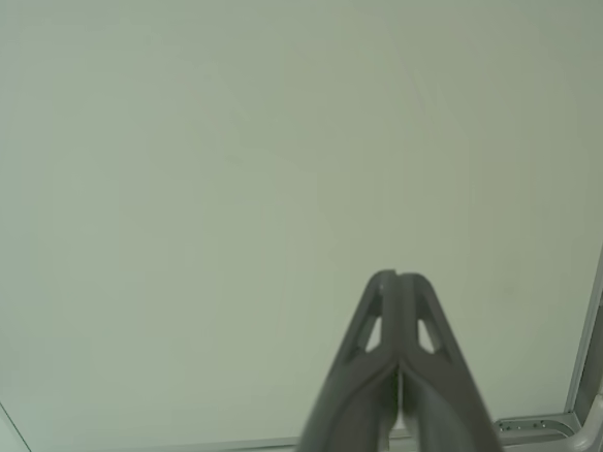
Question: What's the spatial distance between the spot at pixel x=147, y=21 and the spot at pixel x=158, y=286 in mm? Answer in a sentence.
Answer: Measured point to point, the spot at pixel x=147, y=21 and the spot at pixel x=158, y=286 are 428 mm apart.

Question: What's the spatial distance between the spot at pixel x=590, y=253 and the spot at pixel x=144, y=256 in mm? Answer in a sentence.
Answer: Measured point to point, the spot at pixel x=590, y=253 and the spot at pixel x=144, y=256 are 763 mm apart.

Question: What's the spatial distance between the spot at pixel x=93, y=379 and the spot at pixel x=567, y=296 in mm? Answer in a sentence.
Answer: Measured point to point, the spot at pixel x=93, y=379 and the spot at pixel x=567, y=296 are 915 mm apart.

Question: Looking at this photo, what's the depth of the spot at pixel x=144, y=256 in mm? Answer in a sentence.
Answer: Along the camera's viewing axis, the spot at pixel x=144, y=256 is 887 mm out.

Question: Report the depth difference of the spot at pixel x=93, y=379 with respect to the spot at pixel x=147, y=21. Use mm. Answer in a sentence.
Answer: Along the optical axis, the spot at pixel x=93, y=379 lies beyond the spot at pixel x=147, y=21 by 323 mm.

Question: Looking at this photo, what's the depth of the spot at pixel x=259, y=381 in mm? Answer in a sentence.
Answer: Along the camera's viewing axis, the spot at pixel x=259, y=381 is 1011 mm out.

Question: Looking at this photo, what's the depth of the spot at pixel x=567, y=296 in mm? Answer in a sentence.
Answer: The range from the camera to the spot at pixel x=567, y=296 is 868 mm.

